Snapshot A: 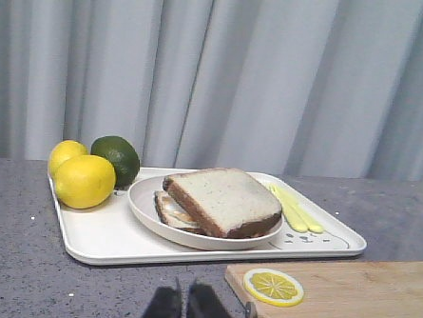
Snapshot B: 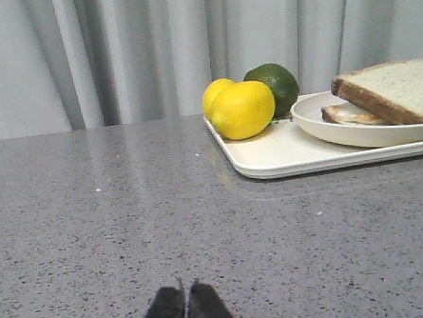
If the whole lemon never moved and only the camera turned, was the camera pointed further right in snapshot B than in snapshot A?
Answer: No
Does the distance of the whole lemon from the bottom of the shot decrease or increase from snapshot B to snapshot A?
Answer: Decrease
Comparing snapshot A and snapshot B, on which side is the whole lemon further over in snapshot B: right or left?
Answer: Right
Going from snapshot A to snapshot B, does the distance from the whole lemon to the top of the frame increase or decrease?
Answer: Decrease
